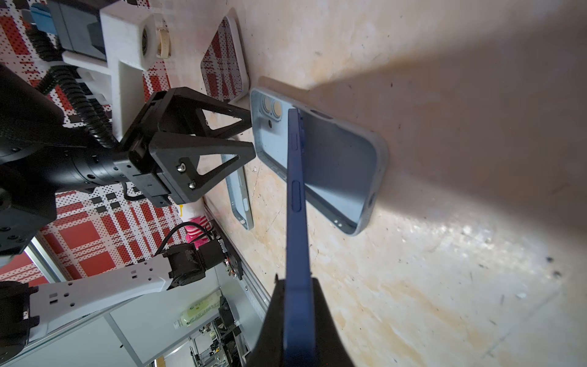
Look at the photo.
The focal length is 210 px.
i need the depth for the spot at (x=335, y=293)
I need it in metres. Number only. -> 0.205
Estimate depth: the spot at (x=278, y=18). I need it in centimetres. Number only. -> 15.7
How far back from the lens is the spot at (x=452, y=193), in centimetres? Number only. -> 9.8
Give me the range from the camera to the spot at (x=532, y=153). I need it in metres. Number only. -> 0.074
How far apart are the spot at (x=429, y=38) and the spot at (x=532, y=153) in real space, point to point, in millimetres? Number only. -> 57
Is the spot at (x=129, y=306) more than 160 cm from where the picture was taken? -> No.
